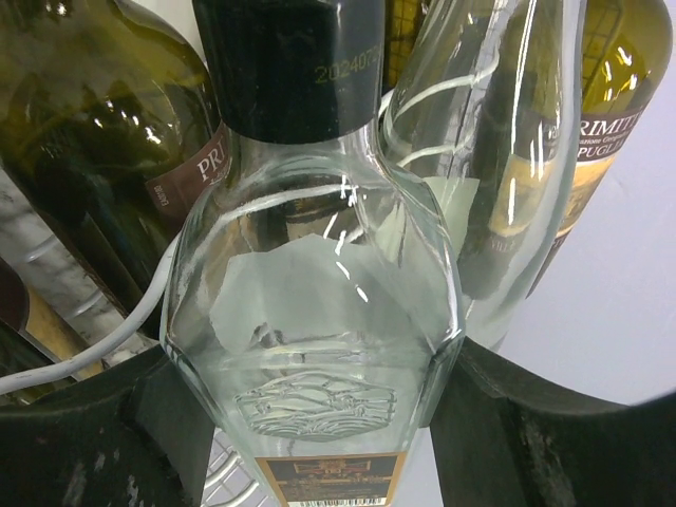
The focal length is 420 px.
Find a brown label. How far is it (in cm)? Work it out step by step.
Pixel: (322, 481)
Endpoints: (270, 484), (397, 479)
Size in the image = sqrt((397 - 270)^2 + (484 - 479)^2) = 127 px
Actual size: about 4.3 cm
Distance = focal length * actual size / size in the image = 420 * 4.3 / 127 = 14.2 cm
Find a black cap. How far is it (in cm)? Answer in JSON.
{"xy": [297, 63], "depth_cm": 6.6}
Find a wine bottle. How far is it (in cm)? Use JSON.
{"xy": [113, 134], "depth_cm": 12.5}
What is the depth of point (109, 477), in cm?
6.7
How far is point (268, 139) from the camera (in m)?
0.077
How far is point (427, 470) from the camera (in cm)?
34.3
